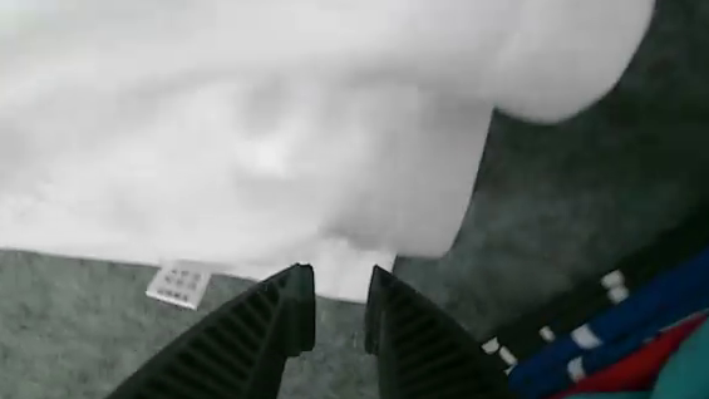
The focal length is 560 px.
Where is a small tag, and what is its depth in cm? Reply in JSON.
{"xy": [180, 284], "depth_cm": 16.3}
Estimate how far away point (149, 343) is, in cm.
19.3
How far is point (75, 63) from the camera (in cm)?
13.6
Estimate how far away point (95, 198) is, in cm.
15.9
